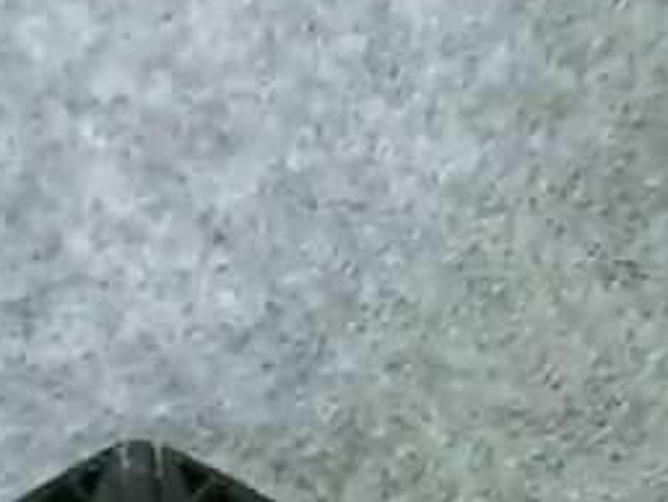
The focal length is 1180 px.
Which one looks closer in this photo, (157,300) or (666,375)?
(157,300)

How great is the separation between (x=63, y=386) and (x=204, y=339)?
16mm

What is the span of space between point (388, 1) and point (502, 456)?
0.06m

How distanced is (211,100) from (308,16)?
1.4cm

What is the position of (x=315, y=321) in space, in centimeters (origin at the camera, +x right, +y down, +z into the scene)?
(-0.2, 0.8, 13.3)

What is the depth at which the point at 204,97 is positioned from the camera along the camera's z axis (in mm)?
125

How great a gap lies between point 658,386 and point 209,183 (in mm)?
63

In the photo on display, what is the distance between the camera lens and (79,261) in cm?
12.2

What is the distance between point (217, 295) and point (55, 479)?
2.6 centimetres

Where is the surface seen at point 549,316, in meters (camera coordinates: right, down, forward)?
(0.025, 0.008, 0.143)

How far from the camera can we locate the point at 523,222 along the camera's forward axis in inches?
5.54

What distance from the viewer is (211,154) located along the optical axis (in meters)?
0.13

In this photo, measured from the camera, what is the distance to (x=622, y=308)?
0.482 ft

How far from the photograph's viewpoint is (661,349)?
0.491 ft

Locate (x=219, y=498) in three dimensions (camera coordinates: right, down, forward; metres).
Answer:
(-0.011, 0.024, 0.115)

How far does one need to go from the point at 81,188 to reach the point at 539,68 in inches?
2.13

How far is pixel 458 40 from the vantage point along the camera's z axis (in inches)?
5.31

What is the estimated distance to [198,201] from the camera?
12.6 cm

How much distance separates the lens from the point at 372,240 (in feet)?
0.44

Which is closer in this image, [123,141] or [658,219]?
[123,141]
